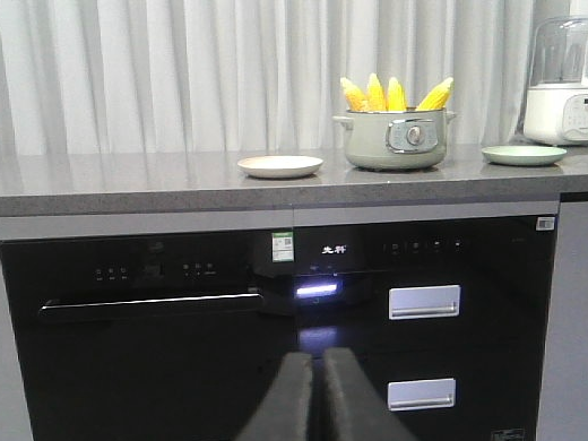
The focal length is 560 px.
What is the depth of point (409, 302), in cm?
125.1
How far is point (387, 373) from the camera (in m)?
1.298
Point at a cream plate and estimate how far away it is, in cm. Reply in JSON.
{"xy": [279, 166], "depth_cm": 130.2}
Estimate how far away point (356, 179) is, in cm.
121.4
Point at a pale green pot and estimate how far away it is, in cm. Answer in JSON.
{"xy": [396, 140], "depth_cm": 122.0}
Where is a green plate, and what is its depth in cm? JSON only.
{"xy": [522, 154], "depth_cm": 140.8}
